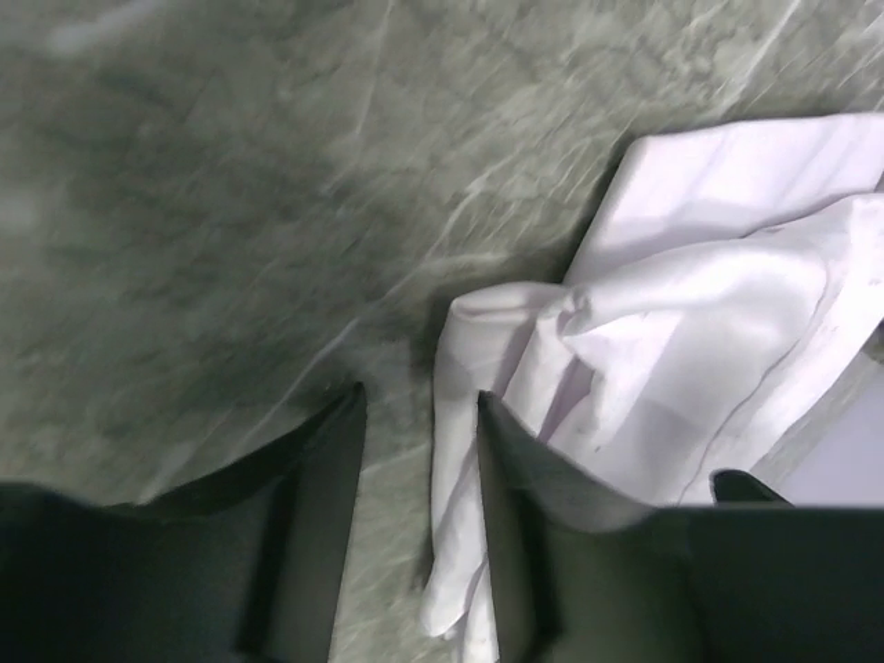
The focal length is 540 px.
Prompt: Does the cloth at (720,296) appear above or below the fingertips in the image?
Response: Above.

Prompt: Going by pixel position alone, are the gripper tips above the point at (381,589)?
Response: Yes.

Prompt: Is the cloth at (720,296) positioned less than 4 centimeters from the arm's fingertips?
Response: No.

